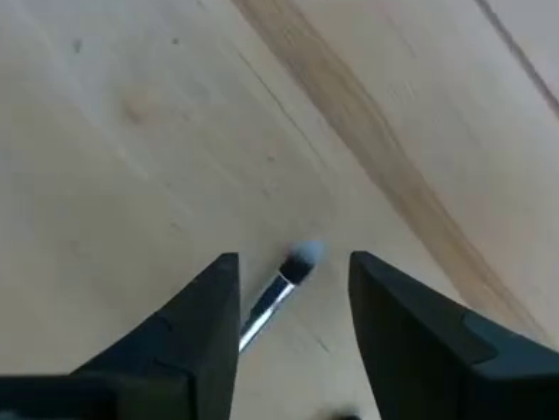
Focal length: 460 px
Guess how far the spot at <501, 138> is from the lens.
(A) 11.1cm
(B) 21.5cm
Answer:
A
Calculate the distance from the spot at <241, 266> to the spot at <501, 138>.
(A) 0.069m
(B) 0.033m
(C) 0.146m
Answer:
A
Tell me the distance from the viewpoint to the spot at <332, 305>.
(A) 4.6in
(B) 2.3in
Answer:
A
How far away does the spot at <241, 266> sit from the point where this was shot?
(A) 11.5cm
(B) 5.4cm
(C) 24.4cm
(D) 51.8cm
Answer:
A
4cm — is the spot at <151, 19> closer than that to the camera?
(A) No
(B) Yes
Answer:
A
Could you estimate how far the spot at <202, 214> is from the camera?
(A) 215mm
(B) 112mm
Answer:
B
